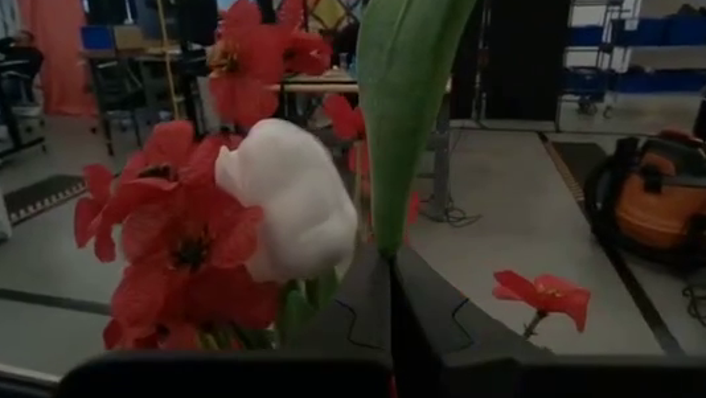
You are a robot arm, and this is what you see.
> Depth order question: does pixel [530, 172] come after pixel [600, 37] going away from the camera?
No.
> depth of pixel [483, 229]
About 2.67 m.
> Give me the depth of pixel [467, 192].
About 3.19 m.
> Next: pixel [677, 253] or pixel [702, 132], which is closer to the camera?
Pixel [677, 253].
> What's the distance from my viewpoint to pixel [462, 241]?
About 2.53 m.
